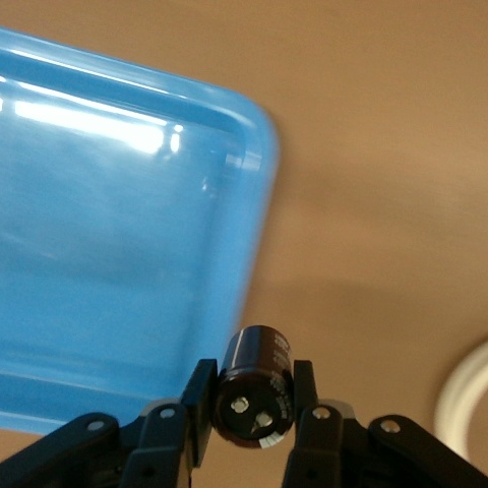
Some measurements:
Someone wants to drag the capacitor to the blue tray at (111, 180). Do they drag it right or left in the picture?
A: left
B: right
A
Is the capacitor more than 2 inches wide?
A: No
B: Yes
A
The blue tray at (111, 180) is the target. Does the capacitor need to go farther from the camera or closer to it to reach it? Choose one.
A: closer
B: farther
B
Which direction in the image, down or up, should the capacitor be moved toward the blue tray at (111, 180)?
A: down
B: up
B
